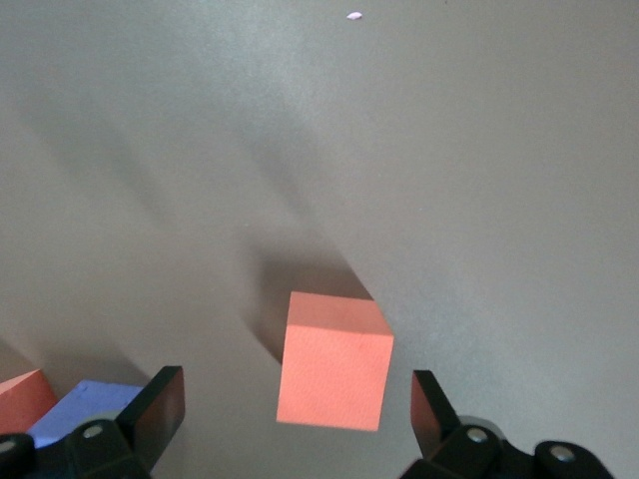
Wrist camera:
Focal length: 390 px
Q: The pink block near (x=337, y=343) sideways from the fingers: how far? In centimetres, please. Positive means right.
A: 1.9
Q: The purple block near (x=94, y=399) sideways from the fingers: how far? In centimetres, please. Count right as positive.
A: -14.6
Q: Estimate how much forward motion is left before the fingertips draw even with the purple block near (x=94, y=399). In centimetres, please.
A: 9.3
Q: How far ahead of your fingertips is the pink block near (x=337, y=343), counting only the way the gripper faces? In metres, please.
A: 0.049
